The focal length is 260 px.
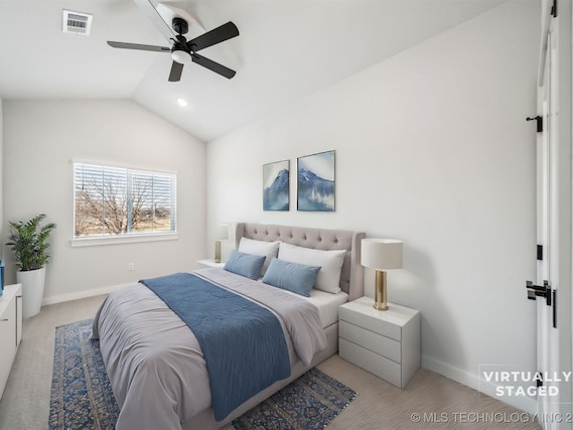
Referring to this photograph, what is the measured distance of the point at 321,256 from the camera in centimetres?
274

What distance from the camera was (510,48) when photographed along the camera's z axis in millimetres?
1900

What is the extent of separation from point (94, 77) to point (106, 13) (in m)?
1.34

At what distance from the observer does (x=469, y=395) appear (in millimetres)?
2002

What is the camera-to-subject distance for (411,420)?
1.75 metres

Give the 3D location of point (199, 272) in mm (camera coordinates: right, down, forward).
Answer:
(-1062, 700, 3124)

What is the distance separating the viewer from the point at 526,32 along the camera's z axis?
6.01 ft

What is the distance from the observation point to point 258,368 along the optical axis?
1692 mm

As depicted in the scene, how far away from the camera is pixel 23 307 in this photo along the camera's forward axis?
10.1ft

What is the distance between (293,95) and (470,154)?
205 centimetres

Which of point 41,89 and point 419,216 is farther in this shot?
point 41,89

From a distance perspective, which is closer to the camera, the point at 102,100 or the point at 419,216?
the point at 419,216

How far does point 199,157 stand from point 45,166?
2342 millimetres

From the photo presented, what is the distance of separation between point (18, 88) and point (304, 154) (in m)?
3.57

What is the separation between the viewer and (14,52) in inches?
92.7

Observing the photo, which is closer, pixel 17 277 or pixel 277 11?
pixel 277 11

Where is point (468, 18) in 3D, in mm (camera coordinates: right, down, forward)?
(1372, -1486, 2053)

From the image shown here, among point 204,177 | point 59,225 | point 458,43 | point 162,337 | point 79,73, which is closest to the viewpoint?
point 162,337

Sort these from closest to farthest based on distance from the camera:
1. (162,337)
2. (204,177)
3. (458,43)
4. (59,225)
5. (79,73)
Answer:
(162,337), (458,43), (79,73), (59,225), (204,177)

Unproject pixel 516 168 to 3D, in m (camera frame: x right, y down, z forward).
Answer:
(1.58, -0.32, 1.89)

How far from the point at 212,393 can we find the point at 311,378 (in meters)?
0.96

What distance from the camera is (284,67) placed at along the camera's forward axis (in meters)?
2.83

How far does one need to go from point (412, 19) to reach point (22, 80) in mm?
4081
